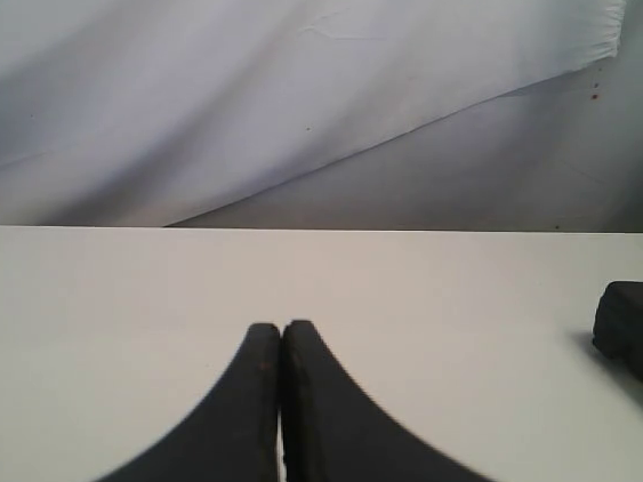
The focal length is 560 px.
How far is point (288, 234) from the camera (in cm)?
68.6
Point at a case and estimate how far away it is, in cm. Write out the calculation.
Position in the image: (623, 322)
Endpoints: (617, 281), (617, 362)
Size in the image = 362 - 281 = 81 px
Actual size ≈ 6.8 cm
Depth = focal length · actual size / size in the image = 560 · 6.8 / 81 = 47.0 cm
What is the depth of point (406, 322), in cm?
52.1
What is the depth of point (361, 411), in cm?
7.9
